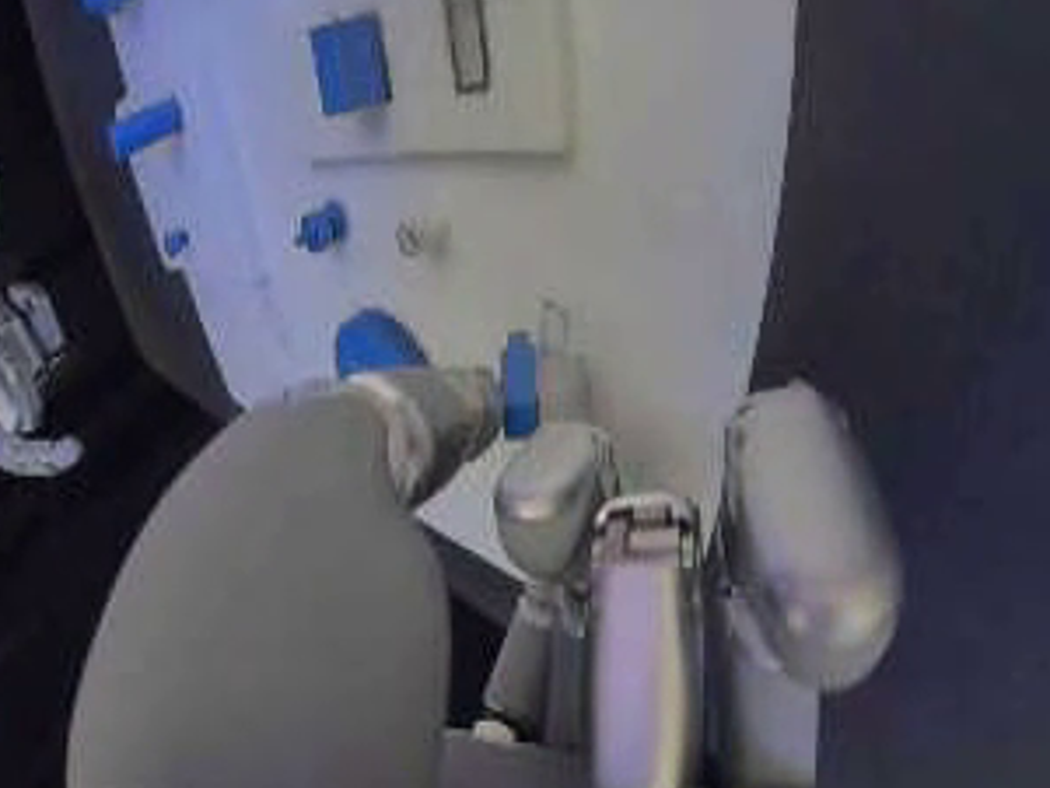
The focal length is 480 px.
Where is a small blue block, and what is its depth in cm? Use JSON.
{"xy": [348, 57], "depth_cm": 11.5}
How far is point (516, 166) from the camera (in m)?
0.131
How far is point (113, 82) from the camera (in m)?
0.252
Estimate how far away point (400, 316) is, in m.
0.200
